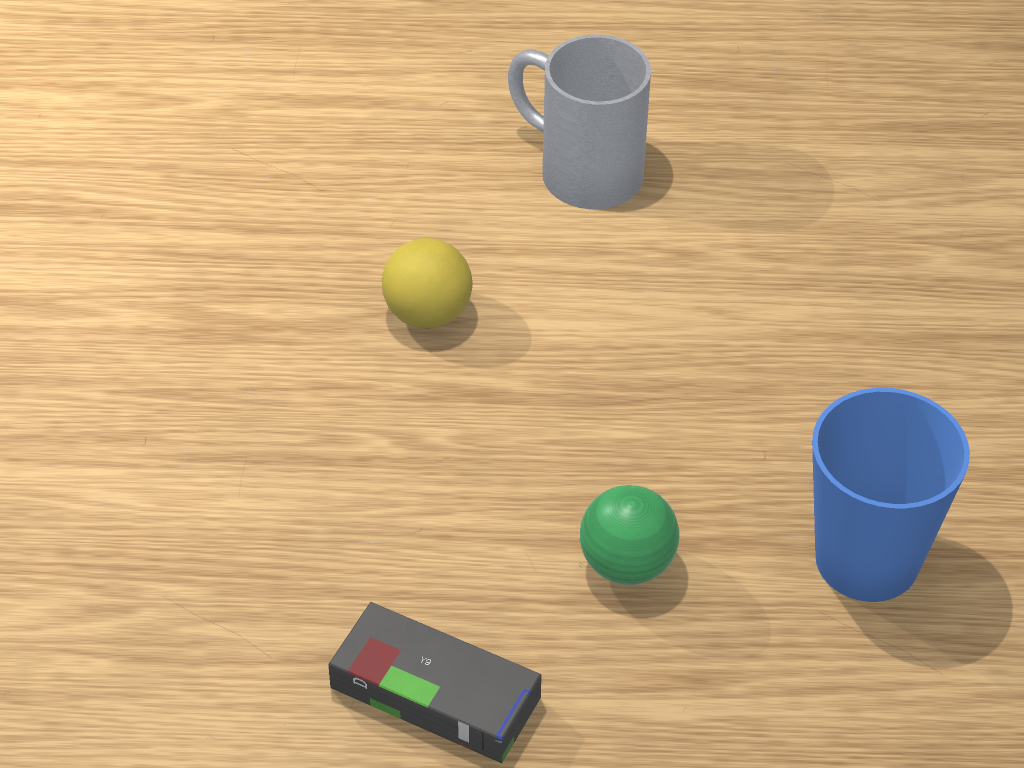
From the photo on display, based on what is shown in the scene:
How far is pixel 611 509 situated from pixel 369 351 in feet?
0.75

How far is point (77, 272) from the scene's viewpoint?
1462 millimetres

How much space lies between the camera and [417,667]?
1.23 m

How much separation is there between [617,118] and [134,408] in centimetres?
35.5

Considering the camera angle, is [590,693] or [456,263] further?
[456,263]

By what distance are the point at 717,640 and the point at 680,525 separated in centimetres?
8.3

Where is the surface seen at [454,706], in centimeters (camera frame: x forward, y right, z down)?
(121.7, -3.1, 17.3)

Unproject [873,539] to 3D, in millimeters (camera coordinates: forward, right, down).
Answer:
(1238, 197, 85)

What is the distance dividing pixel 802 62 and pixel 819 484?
0.46 m

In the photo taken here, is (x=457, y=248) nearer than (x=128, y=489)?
No

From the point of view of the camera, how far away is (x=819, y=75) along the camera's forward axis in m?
1.59

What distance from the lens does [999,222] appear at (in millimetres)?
1499

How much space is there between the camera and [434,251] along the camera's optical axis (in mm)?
1398

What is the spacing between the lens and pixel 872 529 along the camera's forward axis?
4.037 feet

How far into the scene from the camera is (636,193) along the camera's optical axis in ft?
4.97

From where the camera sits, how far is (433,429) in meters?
1.38

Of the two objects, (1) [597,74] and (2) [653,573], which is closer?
(2) [653,573]

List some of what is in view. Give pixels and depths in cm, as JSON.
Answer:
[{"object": "ball", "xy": [629, 535], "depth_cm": 126.1}, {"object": "mug", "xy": [585, 131], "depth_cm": 145.3}]
